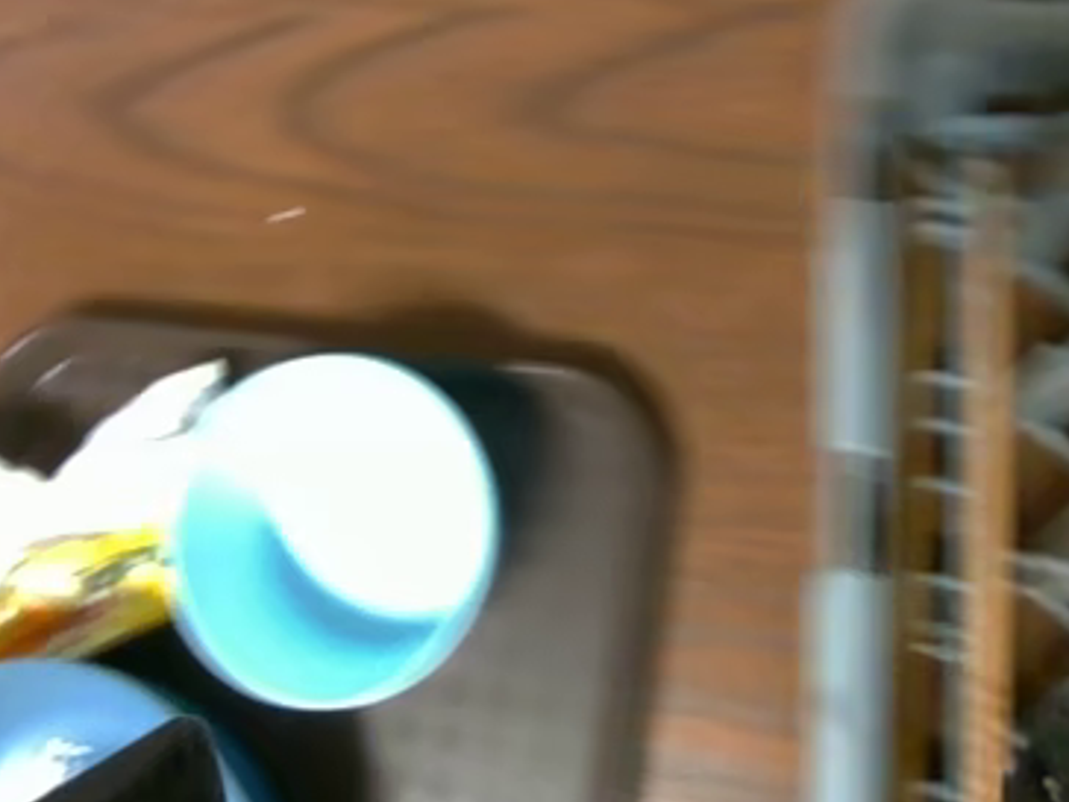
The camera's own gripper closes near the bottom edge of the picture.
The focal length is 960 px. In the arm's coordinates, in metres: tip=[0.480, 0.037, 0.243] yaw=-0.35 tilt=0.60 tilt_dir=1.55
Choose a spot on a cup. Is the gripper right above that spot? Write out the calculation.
Cup: pixel (333, 527)
Where the gripper would land: (756, 640)
Gap right in the image ≈ -0.155 m
Gap up in the image ≈ 0.040 m
Image right, in the arm's axes = (cos(yaw), sin(yaw)) = (cos(-0.35), sin(-0.35)) = (0.939, -0.343)
Image up, in the arm's axes = (-sin(yaw), cos(yaw)) = (0.343, 0.939)
Move = gap right · image right + gap up · image up = -0.155 · (0.939, -0.343) + 0.040 · (0.343, 0.939) = (-0.132, 0.091) m
Goal = tip + move = (0.480, 0.037) + (-0.132, 0.091) = (0.348, 0.128) m
Distance to move = √((-0.132)² + 0.091²) = 0.160 m
Lined up (within 0.02 m)? 0.160 ≥ 0.02, so no
